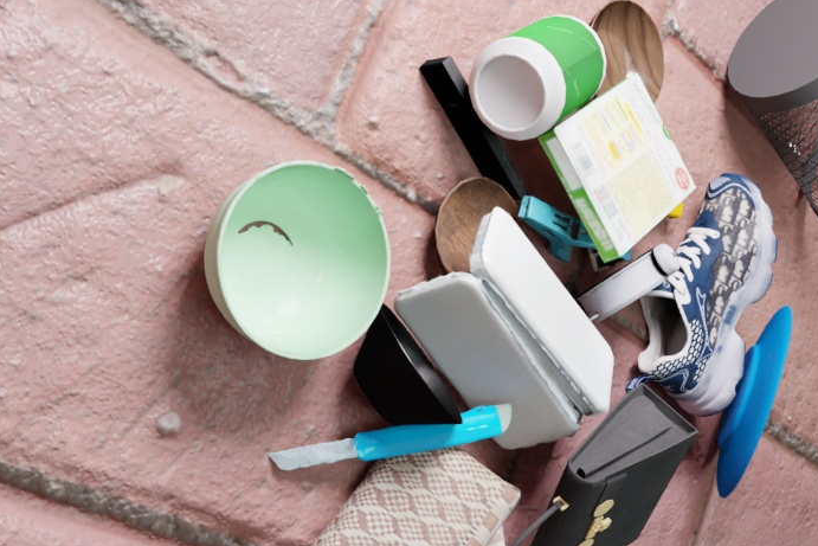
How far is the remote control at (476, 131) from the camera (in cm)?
98.6
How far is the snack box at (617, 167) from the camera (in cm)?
103.6
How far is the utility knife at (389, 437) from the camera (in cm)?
92.8
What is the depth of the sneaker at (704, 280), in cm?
117.6
